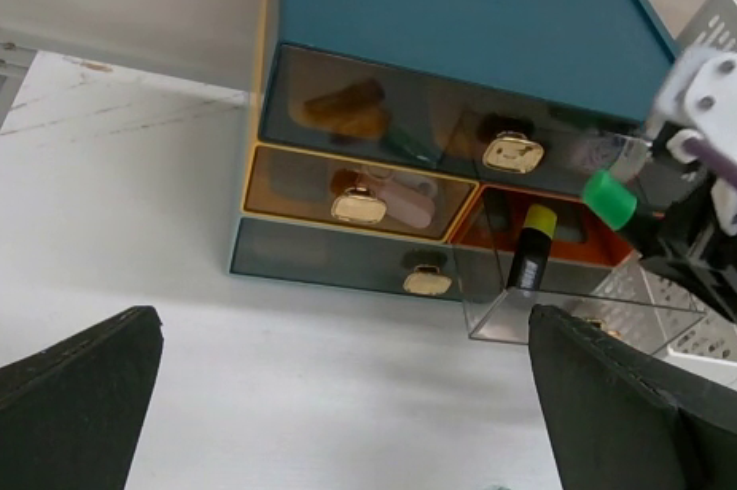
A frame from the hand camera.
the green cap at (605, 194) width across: 22 mm
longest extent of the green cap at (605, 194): 34 mm
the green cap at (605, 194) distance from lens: 379 mm
